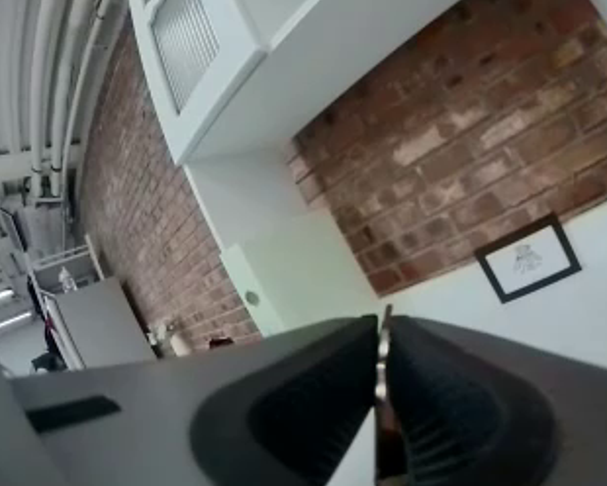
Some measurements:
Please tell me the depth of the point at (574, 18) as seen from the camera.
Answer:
0.263 meters
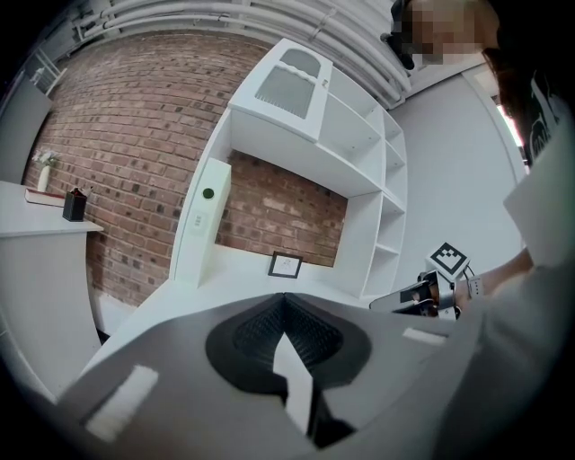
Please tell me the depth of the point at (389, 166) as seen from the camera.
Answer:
0.771 meters
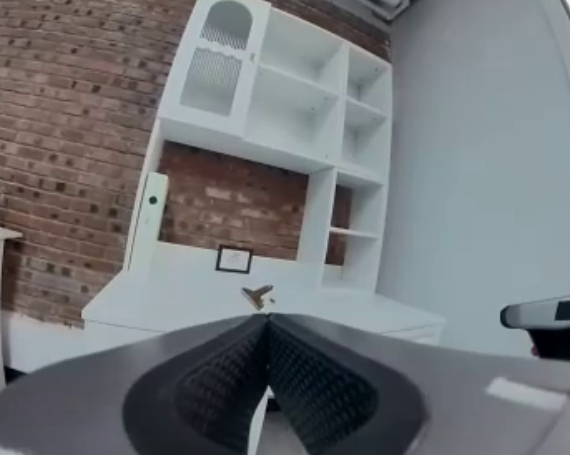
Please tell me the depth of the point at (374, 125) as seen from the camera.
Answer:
1.212 meters
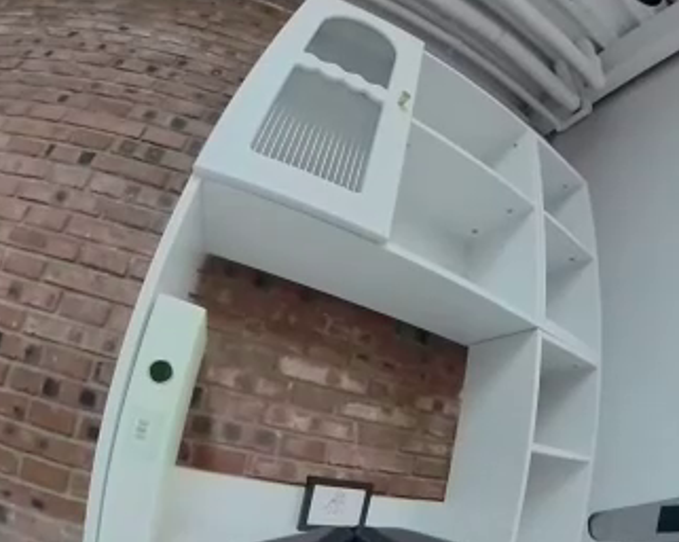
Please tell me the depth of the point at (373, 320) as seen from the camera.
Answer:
0.828 meters
